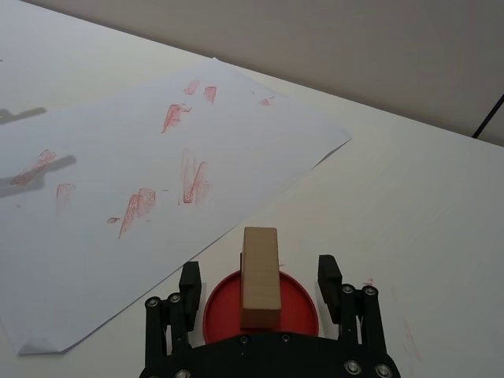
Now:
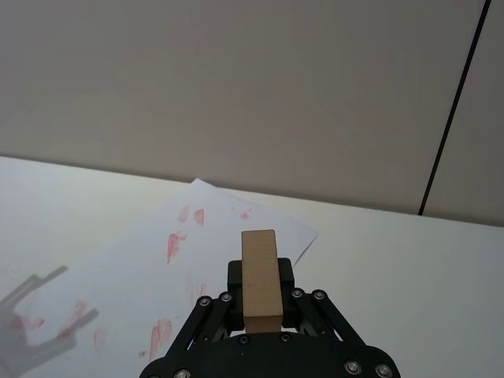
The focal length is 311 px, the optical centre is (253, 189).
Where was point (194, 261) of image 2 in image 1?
[196, 137]
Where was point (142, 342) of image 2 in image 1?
[116, 208]
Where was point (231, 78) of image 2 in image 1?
out of view
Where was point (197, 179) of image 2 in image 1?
[214, 58]
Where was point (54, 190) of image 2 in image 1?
[39, 34]
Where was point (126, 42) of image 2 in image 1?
out of view
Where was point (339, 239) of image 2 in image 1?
[376, 149]
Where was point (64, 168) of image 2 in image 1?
[55, 14]
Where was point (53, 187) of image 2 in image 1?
[38, 30]
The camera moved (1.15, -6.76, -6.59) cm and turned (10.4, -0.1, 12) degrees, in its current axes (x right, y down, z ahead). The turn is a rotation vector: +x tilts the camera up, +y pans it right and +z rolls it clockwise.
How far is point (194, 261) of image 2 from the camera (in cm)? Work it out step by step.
Same point in image 1: (196, 137)
Lens distortion: small
Corrected for the turn = (196, 137) rotated by (-10.4, 0.1, -12) degrees = (194, 206)
Disparity in y = 206 - 261 = -55 px
Pixels from centre = 206 - 189 = 17 px
Depth = (focal length * move down - pixels from centre * move ahead) / disparity = (311 * (-6.76) - 17 * (-6.59)) / (-55) = (-2102.36 - (-112.03)) / (-55) = -1990.33 / (-55) = 36.2 cm
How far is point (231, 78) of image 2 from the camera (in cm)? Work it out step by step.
Same point in image 1: out of view, so can't triangulate
Depth ~ 38.3 cm
